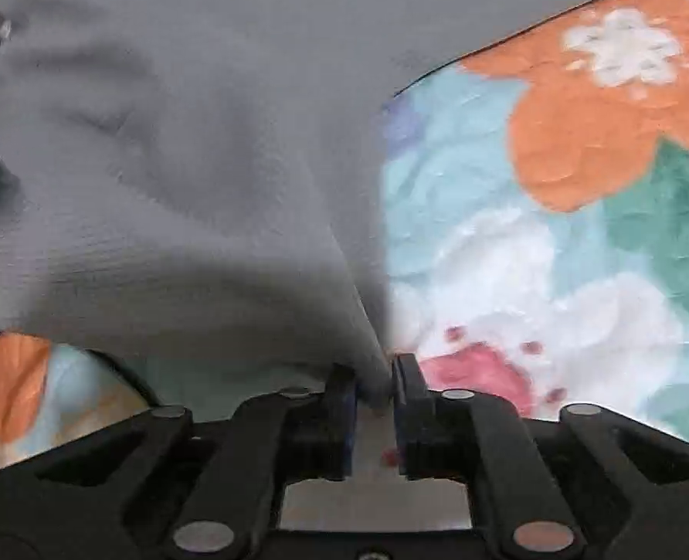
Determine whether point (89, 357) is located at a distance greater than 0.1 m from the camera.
Yes
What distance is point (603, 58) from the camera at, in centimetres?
23.4 cm
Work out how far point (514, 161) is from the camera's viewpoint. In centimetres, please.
21.3 cm
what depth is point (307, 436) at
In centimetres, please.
9.0 cm
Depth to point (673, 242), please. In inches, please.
7.1 in
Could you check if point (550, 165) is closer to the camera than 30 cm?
Yes
